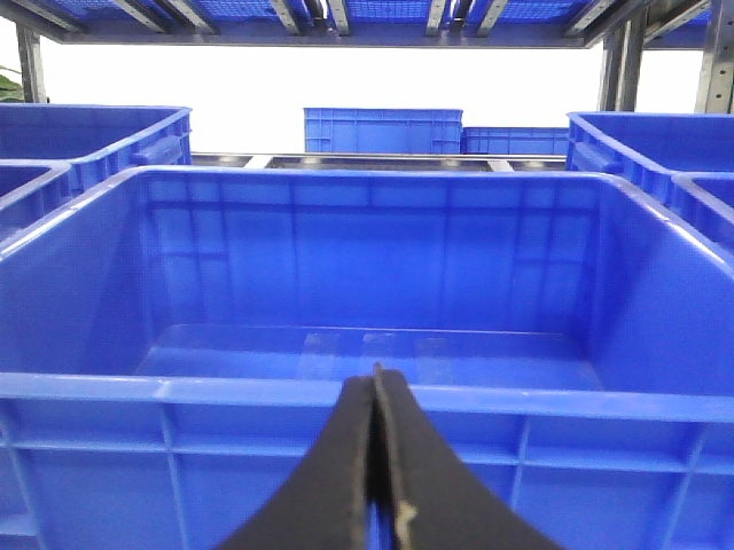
Of the spot at (x=618, y=306) and the spot at (x=452, y=437), the more distant from the viewpoint is the spot at (x=618, y=306).
Between the spot at (x=406, y=126) and the empty blue box at pixel (x=264, y=354), the one closer to the camera is the empty blue box at pixel (x=264, y=354).
The camera sees the spot at (x=365, y=296) at a depth of 54.4 cm.
The spot at (x=510, y=448) has a depth from the camera of 21.9 cm.
From the lens, the spot at (x=104, y=285) is about 44.1 cm away.
Taking depth into account, the empty blue box at pixel (x=264, y=354) and the spot at (x=365, y=296) are 10.9 cm apart.
Looking through the camera, the spot at (x=411, y=440) is about 8.6 cm away.
The Euclidean distance from the spot at (x=411, y=440) to the spot at (x=452, y=437) measures 13.9 cm.
